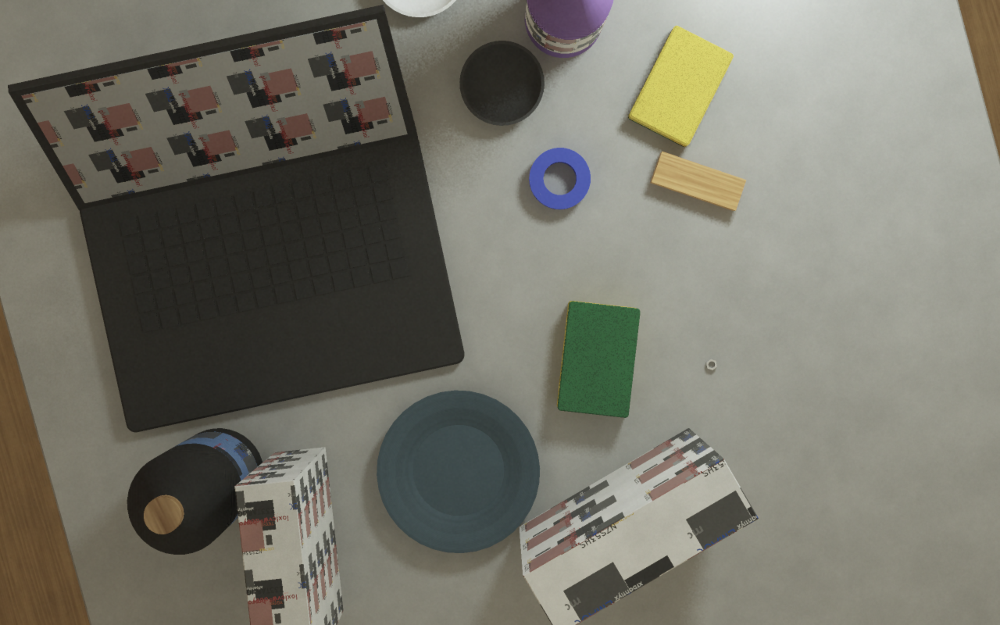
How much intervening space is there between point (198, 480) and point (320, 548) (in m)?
0.17

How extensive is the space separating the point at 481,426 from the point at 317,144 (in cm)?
31.5

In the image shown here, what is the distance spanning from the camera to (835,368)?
1840mm

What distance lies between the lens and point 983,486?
184.3 cm

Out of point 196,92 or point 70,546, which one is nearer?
point 196,92

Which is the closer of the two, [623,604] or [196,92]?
[196,92]

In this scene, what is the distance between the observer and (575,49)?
1.77m

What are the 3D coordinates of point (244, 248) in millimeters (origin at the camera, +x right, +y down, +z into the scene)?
(-247, -62, 1825)

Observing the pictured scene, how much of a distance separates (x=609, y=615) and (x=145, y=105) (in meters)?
0.66

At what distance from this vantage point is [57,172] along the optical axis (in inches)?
69.37

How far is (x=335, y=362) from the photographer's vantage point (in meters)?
1.83

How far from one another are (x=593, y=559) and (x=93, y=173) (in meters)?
0.61

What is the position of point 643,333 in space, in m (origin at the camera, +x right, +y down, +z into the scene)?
(0.140, 0.020, 1.839)

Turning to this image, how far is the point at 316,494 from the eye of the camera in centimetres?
172.0

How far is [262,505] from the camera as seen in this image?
1562 millimetres

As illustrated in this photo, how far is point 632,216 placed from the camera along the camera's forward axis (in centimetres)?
183.6
